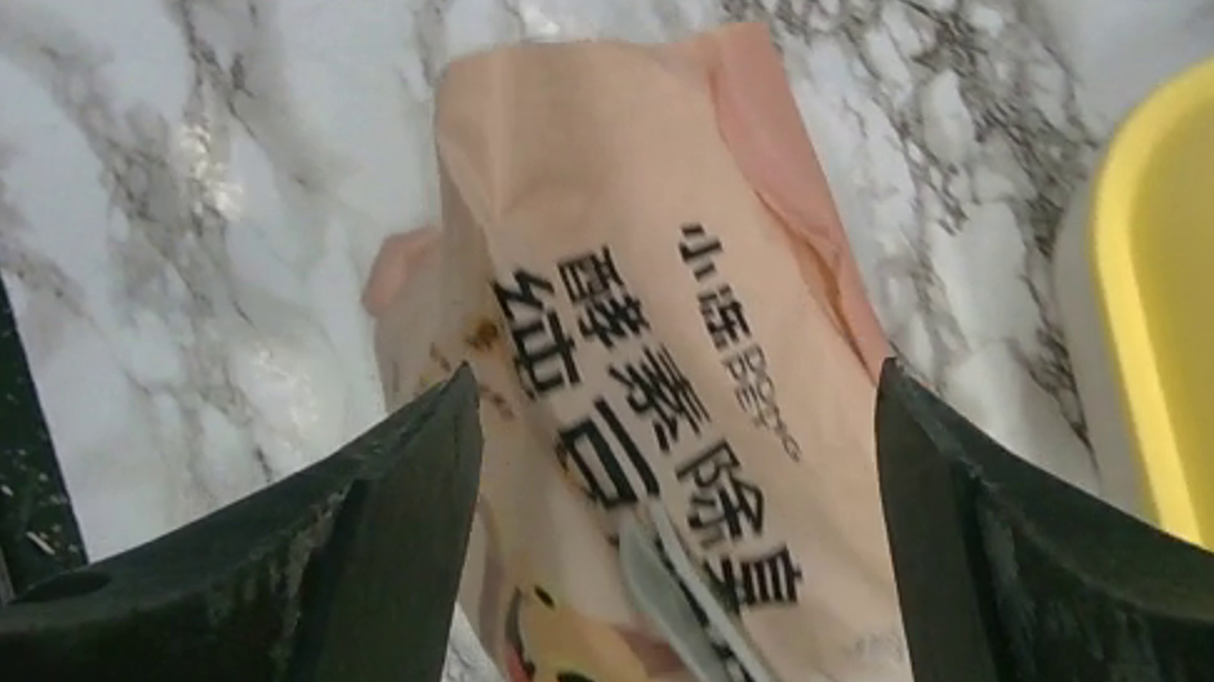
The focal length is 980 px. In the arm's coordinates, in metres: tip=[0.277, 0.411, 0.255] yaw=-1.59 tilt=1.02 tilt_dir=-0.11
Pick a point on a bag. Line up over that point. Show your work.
Bag: pixel (640, 276)
Where the gripper would land: (641, 402)
Error right in the image ≈ 0.001 m
Error up in the image ≈ 0.030 m
Image right, in the arm's axes = (cos(yaw), sin(yaw)) = (cos(-1.59), sin(-1.59)) = (-0.019, -1.000)
Image up, in the arm's axes = (-sin(yaw), cos(yaw)) = (1.000, -0.019)
Move = error right × image right + error up × image up = 0.001 × (-0.019, -1.000) + 0.030 × (1.000, -0.019) = (0.030, -0.002) m
New position = tip + move = (0.277, 0.411) + (0.030, -0.002) = (0.307, 0.409) m
Distance to move = √(0.030² + (-0.002)²) = 0.030 m
Lined up before moving (within 0.02 m)? 0.030 ≥ 0.02, so no
